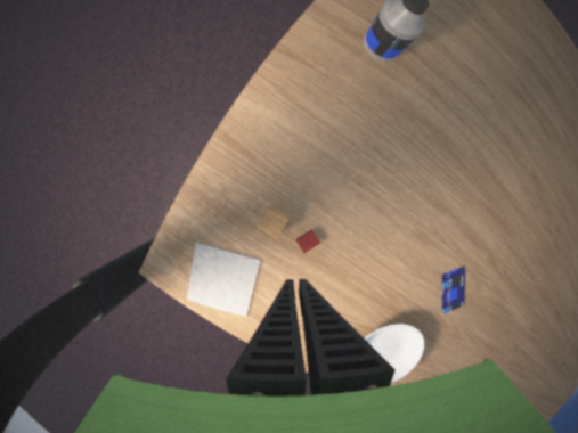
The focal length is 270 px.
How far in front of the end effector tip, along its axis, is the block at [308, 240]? Around 8.3 in forward.
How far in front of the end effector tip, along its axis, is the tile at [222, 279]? Around 8.5 in forward.
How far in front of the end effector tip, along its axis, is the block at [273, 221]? Around 7.6 in forward.
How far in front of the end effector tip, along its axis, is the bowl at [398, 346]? Around 8.0 in forward.
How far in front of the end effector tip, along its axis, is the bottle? Around 5.3 in forward.
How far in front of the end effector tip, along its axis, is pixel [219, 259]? Around 8.6 in forward.
